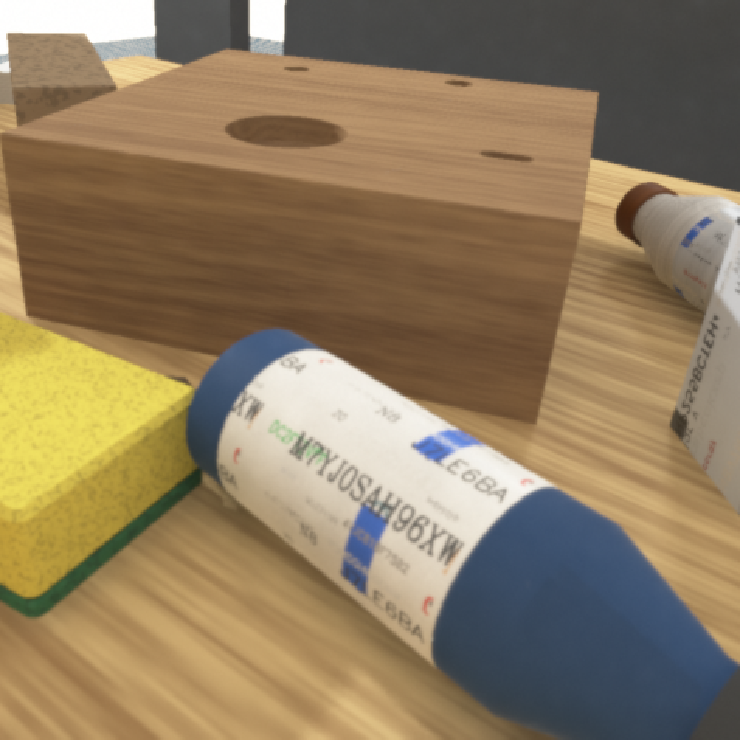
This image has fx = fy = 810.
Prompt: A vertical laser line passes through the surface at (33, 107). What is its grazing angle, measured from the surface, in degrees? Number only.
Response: 0

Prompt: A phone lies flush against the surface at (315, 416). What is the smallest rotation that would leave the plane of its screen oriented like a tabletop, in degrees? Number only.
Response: 28

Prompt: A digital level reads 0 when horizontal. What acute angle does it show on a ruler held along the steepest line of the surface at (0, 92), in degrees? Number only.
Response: 90

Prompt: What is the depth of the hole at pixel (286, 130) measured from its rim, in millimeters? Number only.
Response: 10

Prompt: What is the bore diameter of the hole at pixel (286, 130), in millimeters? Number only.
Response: 47

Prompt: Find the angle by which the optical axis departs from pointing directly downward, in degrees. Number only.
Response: 59

